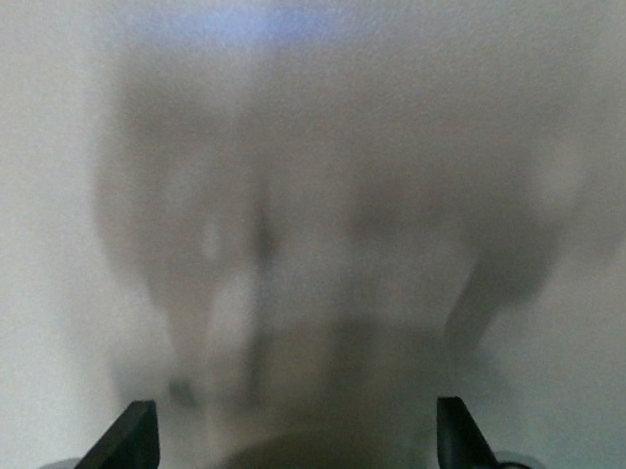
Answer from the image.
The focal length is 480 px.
1. how far between the point at 544,260 and the point at 588,375
(in millimeters)
Estimated: 51 mm.
2. Find the distance between the point at 26,26 and the point at 28,7. (in millimeters)
Looks like 4 mm.
3. How far off is the point at 588,375 from whoever took this picture, in millimeters?
The camera is 159 mm from the point at 588,375.
4. Need the closer of the point at 308,68 and the point at 262,341 to the camera.
The point at 308,68 sits closer.
5. So how far away from us is the point at 28,7 in this picture, in millimeters?
That's 116 mm.
6. camera to the point at 544,260 distance pls
(in millimeters)
I'd say 141 mm.
